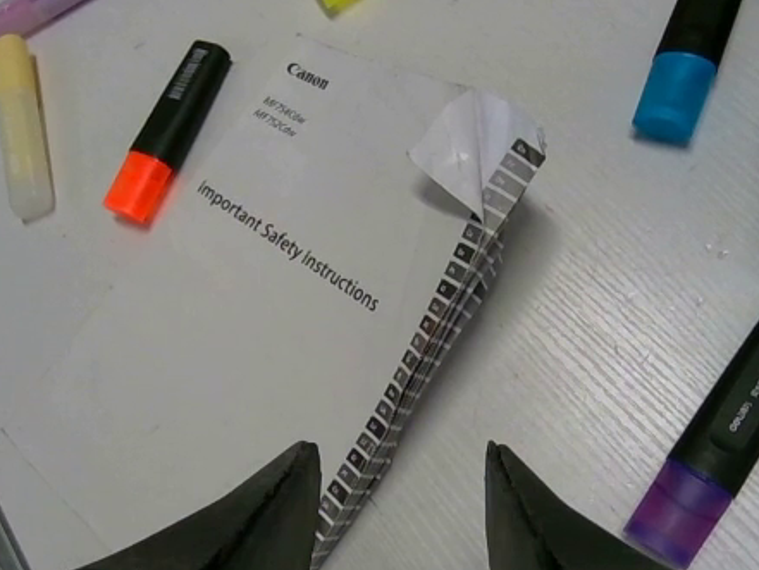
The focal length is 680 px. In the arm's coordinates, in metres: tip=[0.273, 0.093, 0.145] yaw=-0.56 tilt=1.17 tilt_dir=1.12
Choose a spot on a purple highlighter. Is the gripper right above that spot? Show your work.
Purple highlighter: pixel (713, 457)
Spot straight below the gripper: (492, 513)
Error right in the picture ~ 0.085 m
Error up in the picture ~ 0.018 m
Picture right, in the arm's axes = (cos(yaw), sin(yaw)) = (cos(-0.56), sin(-0.56)) = (0.847, -0.531)
Picture up, in the arm's axes = (-sin(yaw), cos(yaw)) = (0.531, 0.847)
Move = error right * picture right + error up * picture up = 0.085 * (0.847, -0.531) + 0.018 * (0.531, 0.847) = (0.082, -0.030) m
Target = tip + move = (0.273, 0.093) + (0.082, -0.030) = (0.355, 0.063) m
Distance to move = sqrt(0.082**2 + (-0.030)**2) = 0.087 m
Lined up (within 0.02 m)? 0.087 >= 0.02, so no
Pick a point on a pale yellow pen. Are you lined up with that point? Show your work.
Pale yellow pen: pixel (9, 57)
Spot straight below the gripper: (492, 513)
Error right in the picture ~ -0.278 m
Error up in the picture ~ 0.265 m
Picture right, in the arm's axes = (cos(yaw), sin(yaw)) = (cos(-0.56), sin(-0.56)) = (0.847, -0.531)
Picture up, in the arm's axes = (-sin(yaw), cos(yaw)) = (0.531, 0.847)
Move = error right * picture right + error up * picture up = -0.278 * (0.847, -0.531) + 0.265 * (0.531, 0.847) = (-0.095, 0.372) m
Target = tip + move = (0.273, 0.093) + (-0.095, 0.372) = (0.178, 0.465) m
Distance to move = sqrt((-0.095)**2 + 0.372**2) = 0.384 m
Lined up (within 0.02 m)? 0.384 >= 0.02, so no
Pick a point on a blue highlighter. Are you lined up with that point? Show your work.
Blue highlighter: pixel (706, 12)
Spot straight below the gripper: (492, 513)
Error right in the picture ~ 0.100 m
Error up in the picture ~ 0.209 m
Picture right, in the arm's axes = (cos(yaw), sin(yaw)) = (cos(-0.56), sin(-0.56)) = (0.847, -0.531)
Picture up, in the arm's axes = (-sin(yaw), cos(yaw)) = (0.531, 0.847)
Move = error right * picture right + error up * picture up = 0.100 * (0.847, -0.531) + 0.209 * (0.531, 0.847) = (0.196, 0.124) m
Target = tip + move = (0.273, 0.093) + (0.196, 0.124) = (0.469, 0.217) m
Distance to move = sqrt(0.196**2 + 0.124**2) = 0.232 m
Lined up (within 0.02 m)? 0.232 >= 0.02, so no
